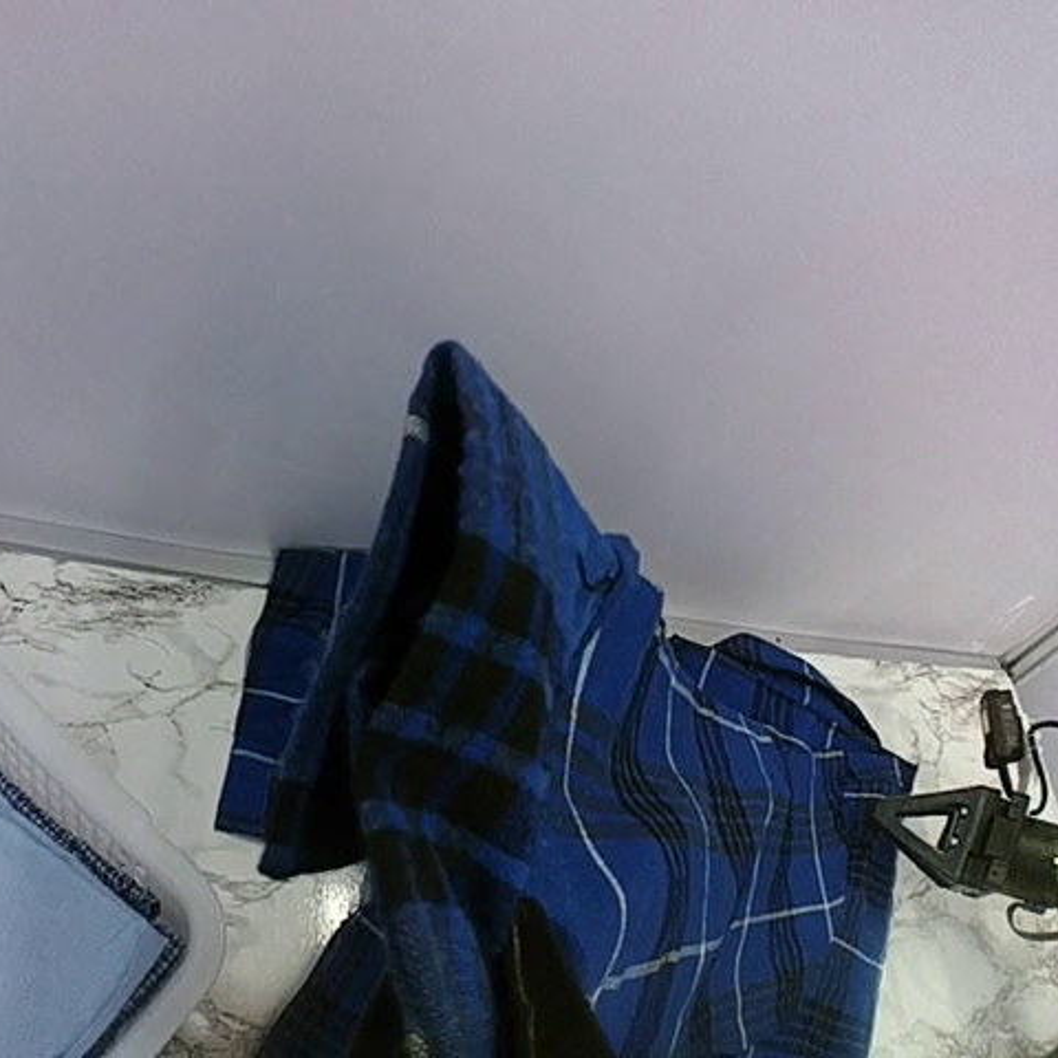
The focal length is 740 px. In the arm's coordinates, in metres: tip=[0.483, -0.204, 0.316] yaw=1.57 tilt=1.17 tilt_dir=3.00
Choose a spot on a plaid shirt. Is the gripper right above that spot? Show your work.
Plaid shirt: pixel (635, 772)
Where the gripper would land: (294, 1029)
Error right in the picture ≈ 0.194 m
Error up in the picture ≈ 0.161 m
Picture right, in the arm's axes = (cos(yaw), sin(yaw)) = (cos(1.57), sin(1.57)) = (0.001, 1.000)
Picture up, in the arm's axes = (-sin(yaw), cos(yaw)) = (-1.000, 0.001)
Move = error right * picture right + error up * picture up = 0.194 * (0.001, 1.000) + 0.161 * (-1.000, 0.001) = (-0.161, 0.194) m
New position = tip + move = (0.483, -0.204) + (-0.161, 0.194) = (0.322, -0.010) m
Distance to move = sqrt((-0.161)^2 + 0.194^2) = 0.252 m
Lined up (within 0.02 m)? 0.252 >= 0.02, so no
